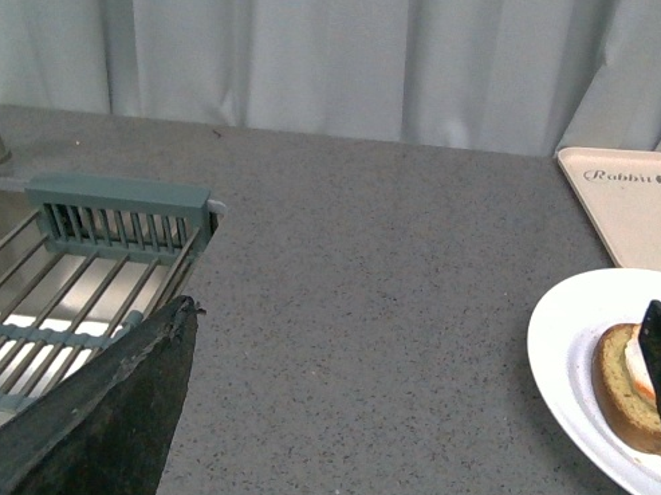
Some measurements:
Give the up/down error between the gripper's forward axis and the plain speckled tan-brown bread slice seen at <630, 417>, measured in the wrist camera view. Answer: 22.2 centimetres down
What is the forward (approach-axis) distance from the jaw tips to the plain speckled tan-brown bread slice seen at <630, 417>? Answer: 15.7 centimetres
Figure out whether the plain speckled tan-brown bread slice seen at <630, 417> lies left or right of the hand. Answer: right
